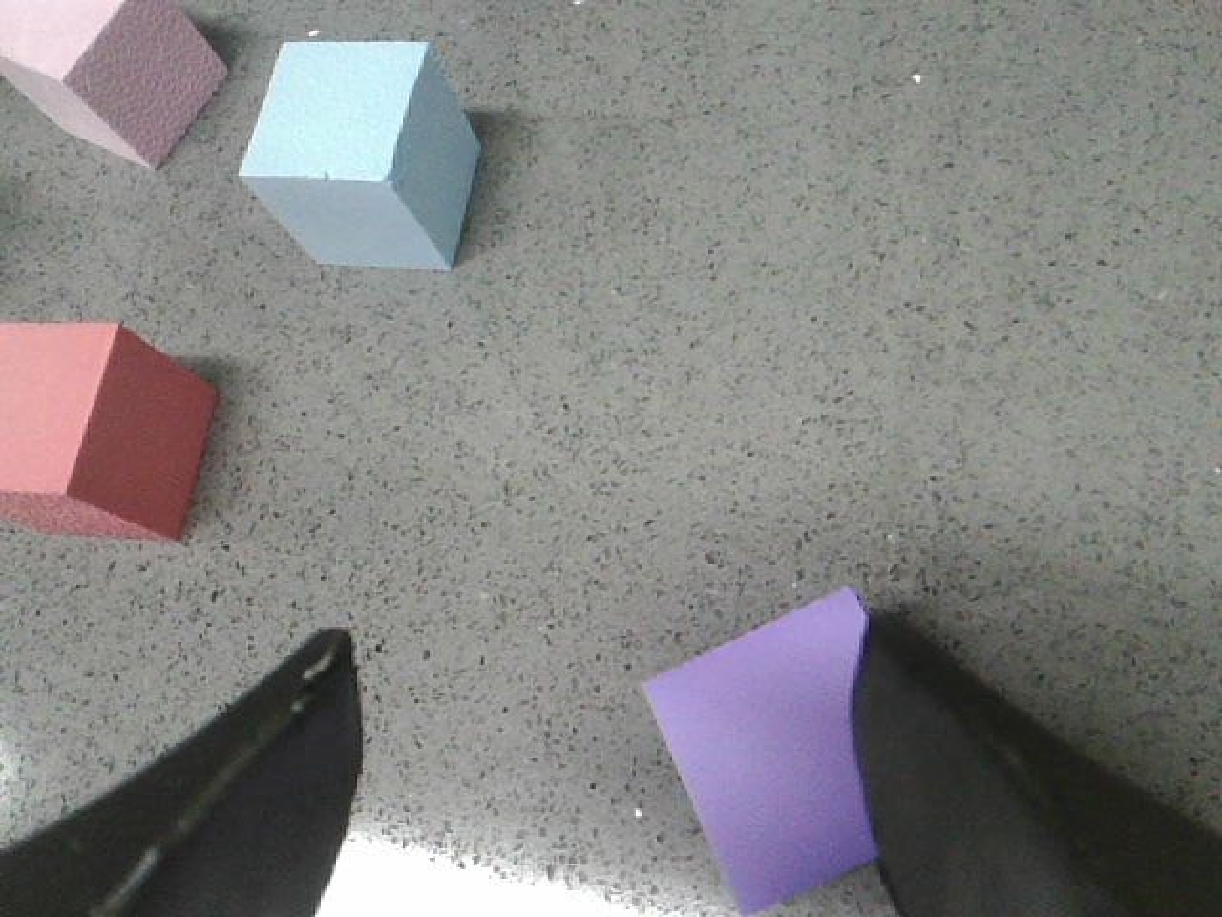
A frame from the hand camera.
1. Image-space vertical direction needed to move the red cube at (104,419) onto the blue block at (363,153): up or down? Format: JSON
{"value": "up"}
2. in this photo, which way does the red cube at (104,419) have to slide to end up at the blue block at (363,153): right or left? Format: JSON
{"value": "right"}
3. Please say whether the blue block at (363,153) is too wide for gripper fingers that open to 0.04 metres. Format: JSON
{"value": true}
